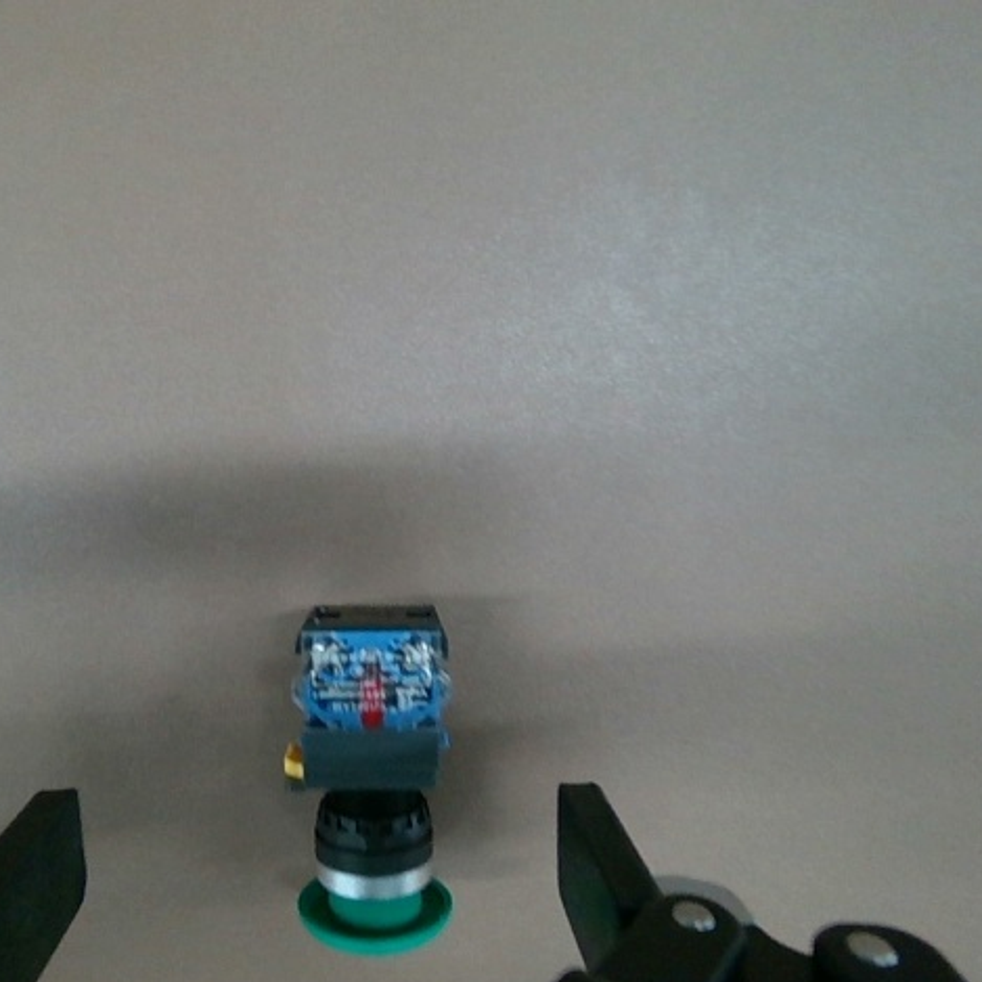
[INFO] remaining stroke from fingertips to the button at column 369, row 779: 0.022 m
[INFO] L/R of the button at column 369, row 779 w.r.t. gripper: right
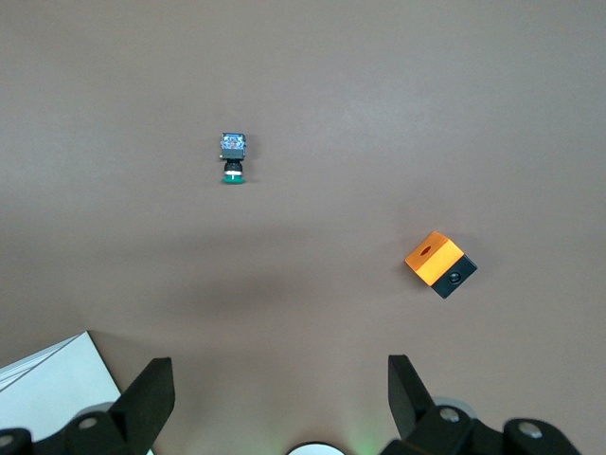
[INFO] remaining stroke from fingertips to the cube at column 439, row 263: 0.384 m
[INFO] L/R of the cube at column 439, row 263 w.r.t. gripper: right
